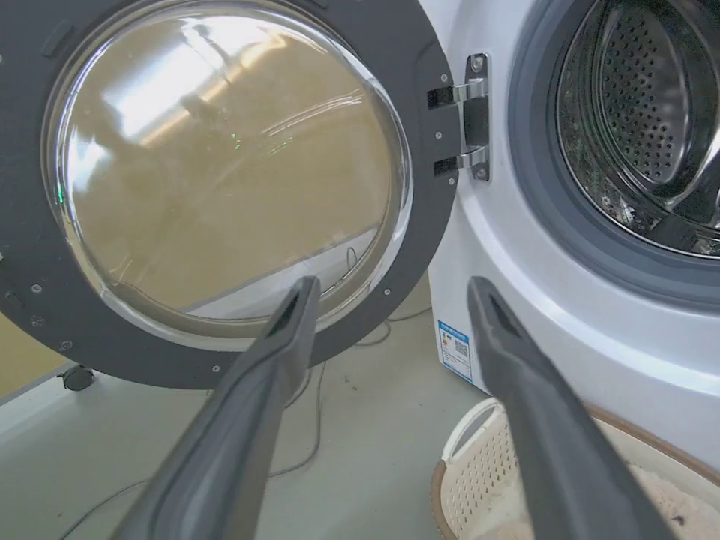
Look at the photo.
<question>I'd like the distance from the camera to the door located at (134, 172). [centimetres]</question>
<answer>~31.2 cm</answer>
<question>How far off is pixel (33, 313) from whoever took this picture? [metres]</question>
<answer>~0.325 m</answer>
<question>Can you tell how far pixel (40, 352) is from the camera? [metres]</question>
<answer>~0.839 m</answer>
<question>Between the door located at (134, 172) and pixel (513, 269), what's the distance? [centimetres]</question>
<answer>~42.5 cm</answer>
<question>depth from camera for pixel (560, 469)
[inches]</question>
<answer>~2.3 in</answer>
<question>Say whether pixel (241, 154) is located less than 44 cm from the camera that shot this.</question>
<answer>yes</answer>
